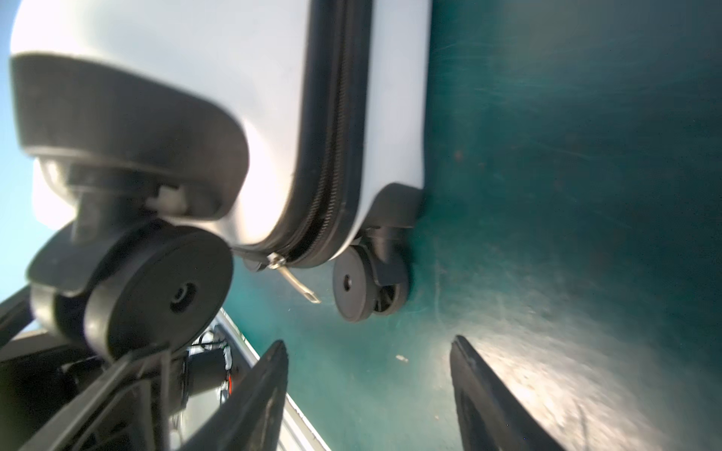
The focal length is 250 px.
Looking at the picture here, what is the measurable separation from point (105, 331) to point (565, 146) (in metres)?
0.233

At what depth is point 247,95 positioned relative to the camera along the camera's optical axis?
11.2 cm

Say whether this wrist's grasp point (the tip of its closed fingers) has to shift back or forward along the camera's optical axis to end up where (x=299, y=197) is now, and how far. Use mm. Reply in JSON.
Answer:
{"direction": "forward", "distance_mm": 33}

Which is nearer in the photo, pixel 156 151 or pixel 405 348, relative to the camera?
pixel 156 151

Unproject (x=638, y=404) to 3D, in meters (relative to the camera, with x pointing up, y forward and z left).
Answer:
(-0.085, 0.120, -0.132)

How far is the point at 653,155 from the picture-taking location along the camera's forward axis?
0.404ft

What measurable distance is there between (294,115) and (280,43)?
3.1cm

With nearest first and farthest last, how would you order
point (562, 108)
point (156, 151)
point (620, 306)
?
point (156, 151)
point (620, 306)
point (562, 108)

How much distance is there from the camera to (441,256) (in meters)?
0.199

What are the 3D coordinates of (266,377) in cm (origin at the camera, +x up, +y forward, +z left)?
(-4.6, 7.6, 2.8)

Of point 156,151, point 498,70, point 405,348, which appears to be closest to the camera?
point 156,151

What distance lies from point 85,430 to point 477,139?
0.244 m

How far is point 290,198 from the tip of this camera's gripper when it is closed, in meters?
0.074

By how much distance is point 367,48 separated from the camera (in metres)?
0.144

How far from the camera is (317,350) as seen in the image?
0.990 feet

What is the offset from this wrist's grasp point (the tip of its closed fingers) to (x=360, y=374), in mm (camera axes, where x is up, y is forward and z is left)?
(-98, 155, -1)

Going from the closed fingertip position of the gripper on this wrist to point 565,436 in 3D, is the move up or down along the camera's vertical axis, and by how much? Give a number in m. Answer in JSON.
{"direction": "down", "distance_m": 0.064}

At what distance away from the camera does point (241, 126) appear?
113mm

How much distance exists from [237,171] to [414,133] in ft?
0.421

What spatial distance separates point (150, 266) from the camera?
0.101m

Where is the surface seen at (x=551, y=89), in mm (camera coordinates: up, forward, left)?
(72, 155, -118)

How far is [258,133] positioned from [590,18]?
0.194 metres

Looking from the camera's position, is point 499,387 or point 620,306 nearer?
point 499,387

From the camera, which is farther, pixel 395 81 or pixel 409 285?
pixel 409 285

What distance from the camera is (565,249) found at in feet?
0.473

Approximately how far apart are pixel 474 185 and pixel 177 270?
18.4 centimetres

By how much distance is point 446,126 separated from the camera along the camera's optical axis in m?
0.204
